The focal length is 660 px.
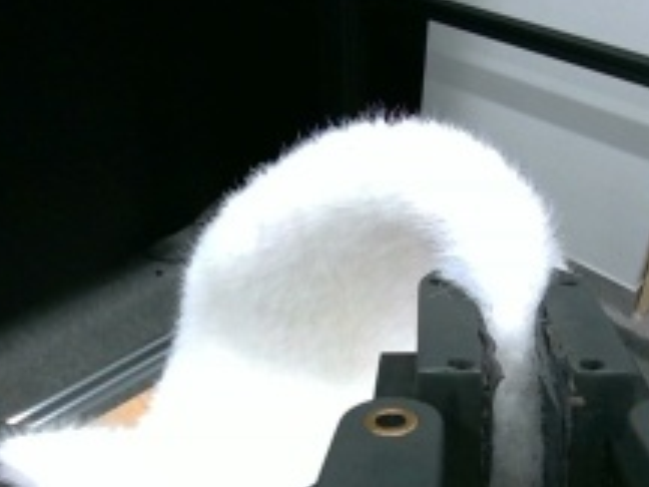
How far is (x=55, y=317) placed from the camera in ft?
5.597

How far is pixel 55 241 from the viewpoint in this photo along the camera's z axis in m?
1.600

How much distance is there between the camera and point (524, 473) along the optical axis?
0.088 m

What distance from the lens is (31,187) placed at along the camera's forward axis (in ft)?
4.916

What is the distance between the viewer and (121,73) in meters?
1.505

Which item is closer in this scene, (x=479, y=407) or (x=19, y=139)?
(x=479, y=407)

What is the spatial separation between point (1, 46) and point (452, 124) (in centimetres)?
99.7

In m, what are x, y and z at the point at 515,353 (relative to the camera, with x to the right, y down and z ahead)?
(0.028, 0.016, 0.094)

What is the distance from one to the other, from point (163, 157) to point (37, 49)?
383mm

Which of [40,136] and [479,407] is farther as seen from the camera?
[40,136]

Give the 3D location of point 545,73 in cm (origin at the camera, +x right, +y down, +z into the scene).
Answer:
(50.1, -38.7, 143.6)

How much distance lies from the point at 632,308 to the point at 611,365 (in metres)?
1.597

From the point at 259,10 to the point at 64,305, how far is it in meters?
0.858

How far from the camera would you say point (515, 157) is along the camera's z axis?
1601mm

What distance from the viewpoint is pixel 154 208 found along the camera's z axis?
1738mm

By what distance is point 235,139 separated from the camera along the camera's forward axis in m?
1.798

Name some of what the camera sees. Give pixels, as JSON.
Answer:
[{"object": "fabric", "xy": [365, 263]}]

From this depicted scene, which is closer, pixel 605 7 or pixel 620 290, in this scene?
pixel 605 7
